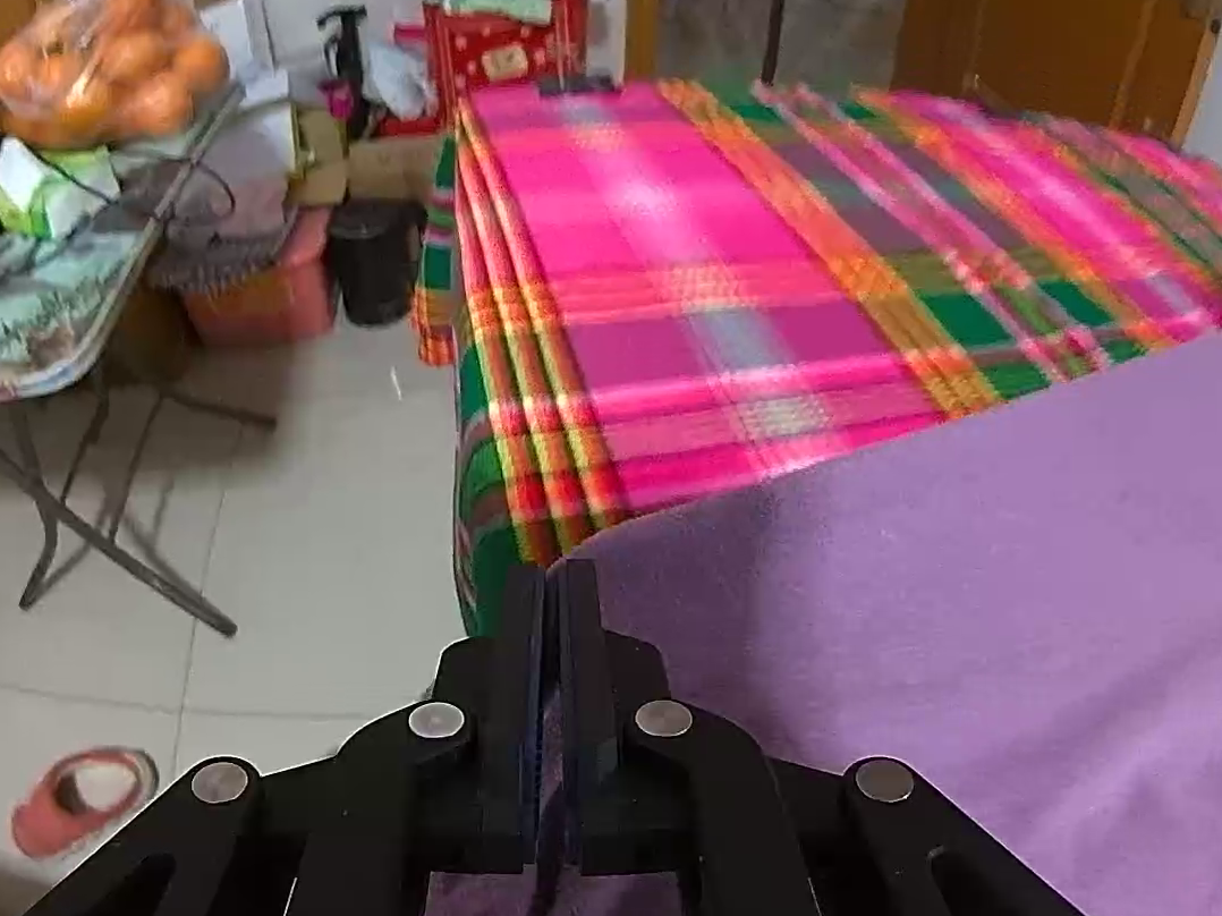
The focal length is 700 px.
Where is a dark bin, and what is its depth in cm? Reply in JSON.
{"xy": [378, 259], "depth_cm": 123.8}
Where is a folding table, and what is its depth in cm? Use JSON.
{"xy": [33, 324], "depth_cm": 45.3}
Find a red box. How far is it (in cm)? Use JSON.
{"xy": [508, 45], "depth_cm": 110.5}
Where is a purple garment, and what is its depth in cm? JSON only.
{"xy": [1074, 598], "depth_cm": 15.3}
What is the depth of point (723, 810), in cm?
6.4
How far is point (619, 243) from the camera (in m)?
0.275
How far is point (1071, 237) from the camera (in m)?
0.301
